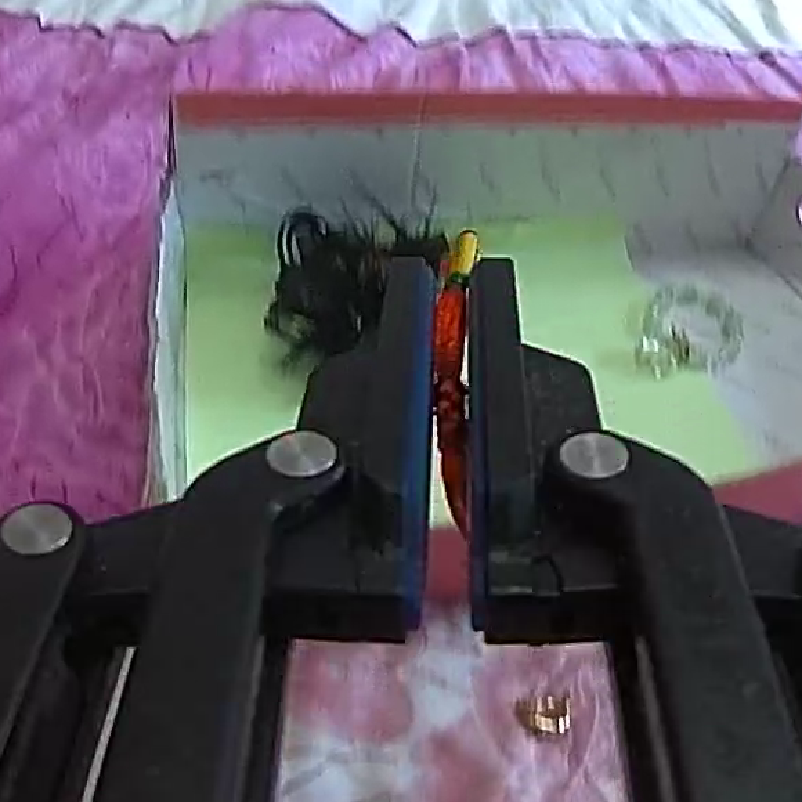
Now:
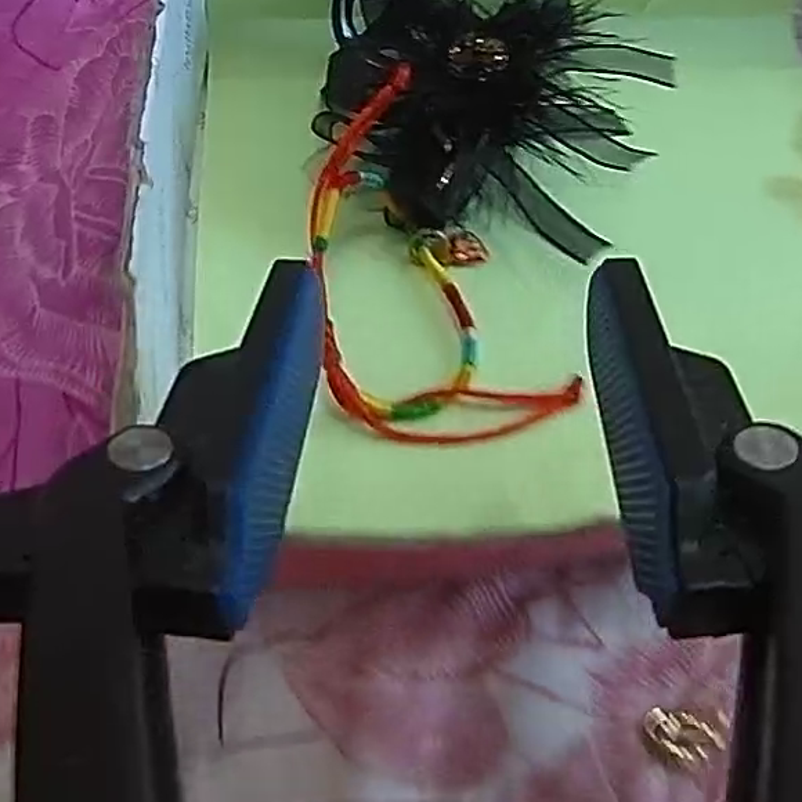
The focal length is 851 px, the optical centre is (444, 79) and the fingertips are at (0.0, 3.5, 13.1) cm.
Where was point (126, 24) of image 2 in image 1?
[125, 257]
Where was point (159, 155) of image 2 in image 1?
[162, 345]
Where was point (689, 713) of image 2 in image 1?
[550, 698]
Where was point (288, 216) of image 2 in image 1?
[250, 389]
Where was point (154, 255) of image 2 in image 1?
[159, 411]
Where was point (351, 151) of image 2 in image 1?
[294, 344]
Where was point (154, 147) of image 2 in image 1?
[160, 339]
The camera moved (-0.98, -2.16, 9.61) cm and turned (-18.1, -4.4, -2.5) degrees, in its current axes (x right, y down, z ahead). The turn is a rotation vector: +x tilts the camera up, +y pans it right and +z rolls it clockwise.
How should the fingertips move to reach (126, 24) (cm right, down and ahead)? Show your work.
In image 1: (125, 257)
Lens distortion: too large to triangulate
Estimated depth ≈ 24.1 cm
Right of the camera ≈ -9.5 cm
Down from the camera ≈ -1.7 cm
Offset = (right, down, depth) - fingertips = (-9.5, -1.7, 24.1) - (0.0, 3.5, 13.1) = (-9.5, -5.2, 11.0) cm
Would the fingertips close on that exact spot? no
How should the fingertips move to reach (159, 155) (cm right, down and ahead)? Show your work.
In image 1: (162, 345)
Lens distortion: too large to triangulate
Estimated depth ≈ 17.0 cm
Right of the camera ≈ -5.9 cm
Down from the camera ≈ 1.6 cm
Offset = (right, down, depth) - fingertips = (-5.9, 1.6, 17.0) - (0.0, 3.5, 13.1) = (-5.9, -1.9, 3.9) cm
Would the fingertips close on that exact spot? no
